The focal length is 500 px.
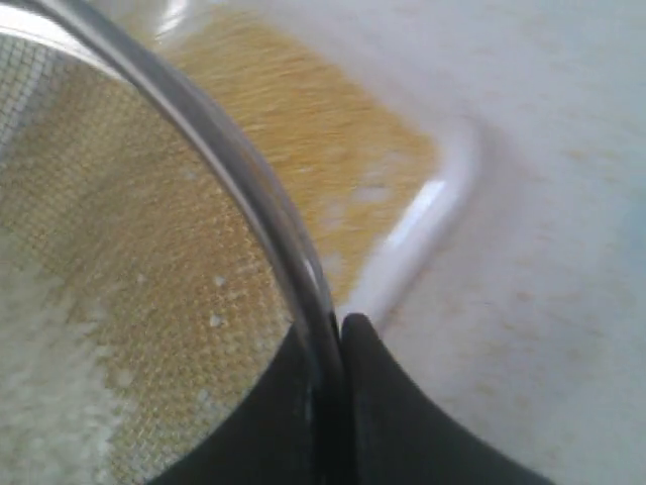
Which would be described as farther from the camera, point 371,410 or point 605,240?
point 605,240

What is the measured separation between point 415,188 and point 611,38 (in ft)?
0.306

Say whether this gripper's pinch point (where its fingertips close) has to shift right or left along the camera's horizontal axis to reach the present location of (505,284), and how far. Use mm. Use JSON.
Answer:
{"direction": "right", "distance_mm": 76}

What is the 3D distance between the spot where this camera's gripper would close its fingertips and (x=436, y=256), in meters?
0.108

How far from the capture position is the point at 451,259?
214mm

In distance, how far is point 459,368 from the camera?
22.0cm

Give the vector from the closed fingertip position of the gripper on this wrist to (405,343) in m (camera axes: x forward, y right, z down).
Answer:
(0.101, 0.036, 0.020)

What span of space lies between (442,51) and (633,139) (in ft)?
0.271

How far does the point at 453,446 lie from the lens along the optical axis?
0.214 ft

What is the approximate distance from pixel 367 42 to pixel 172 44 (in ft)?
0.272

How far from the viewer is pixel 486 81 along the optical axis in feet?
0.665

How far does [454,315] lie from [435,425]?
152 mm

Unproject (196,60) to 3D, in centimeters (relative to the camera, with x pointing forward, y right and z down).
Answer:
(21.4, -5.4, -6.9)

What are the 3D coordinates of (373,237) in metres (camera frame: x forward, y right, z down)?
(0.216, 0.023, 0.007)

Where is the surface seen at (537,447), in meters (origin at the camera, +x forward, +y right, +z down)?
(0.221, 0.095, 0.099)

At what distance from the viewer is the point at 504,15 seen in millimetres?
199

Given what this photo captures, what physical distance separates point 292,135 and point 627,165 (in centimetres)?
13.6

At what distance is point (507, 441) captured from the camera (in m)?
0.222

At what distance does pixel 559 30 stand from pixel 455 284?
0.358 ft

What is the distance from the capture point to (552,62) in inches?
7.81

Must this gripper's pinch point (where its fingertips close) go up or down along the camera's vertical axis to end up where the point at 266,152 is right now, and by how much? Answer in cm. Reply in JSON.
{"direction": "up", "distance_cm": 6.4}

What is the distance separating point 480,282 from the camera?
21.4 centimetres

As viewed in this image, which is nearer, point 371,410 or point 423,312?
point 371,410

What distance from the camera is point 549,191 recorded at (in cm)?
20.5

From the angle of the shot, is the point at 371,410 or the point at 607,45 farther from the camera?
the point at 607,45
